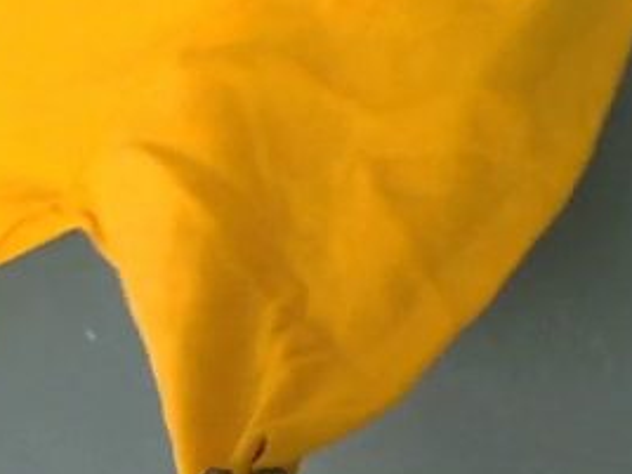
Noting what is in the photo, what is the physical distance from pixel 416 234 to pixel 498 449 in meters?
0.087

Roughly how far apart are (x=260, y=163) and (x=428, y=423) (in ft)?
0.318

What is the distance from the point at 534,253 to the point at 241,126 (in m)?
0.082

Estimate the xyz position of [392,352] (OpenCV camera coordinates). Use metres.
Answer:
(0.015, 0.023, 0.186)

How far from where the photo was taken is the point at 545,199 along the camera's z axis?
212 millimetres

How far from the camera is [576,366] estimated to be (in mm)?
242

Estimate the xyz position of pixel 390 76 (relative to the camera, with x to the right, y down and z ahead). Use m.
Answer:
(0.017, -0.036, 0.220)

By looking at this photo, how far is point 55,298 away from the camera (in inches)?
12.53

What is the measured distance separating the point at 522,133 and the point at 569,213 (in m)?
0.035

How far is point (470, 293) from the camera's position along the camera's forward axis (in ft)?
0.658

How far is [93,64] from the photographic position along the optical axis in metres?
0.286

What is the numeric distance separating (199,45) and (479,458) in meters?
0.138

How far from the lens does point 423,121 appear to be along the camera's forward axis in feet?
0.699

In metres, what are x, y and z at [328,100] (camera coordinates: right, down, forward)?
(0.003, -0.031, 0.222)

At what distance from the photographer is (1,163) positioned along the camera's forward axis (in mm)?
310

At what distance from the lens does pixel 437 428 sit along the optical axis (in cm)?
26.4

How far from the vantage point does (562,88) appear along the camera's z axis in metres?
0.214
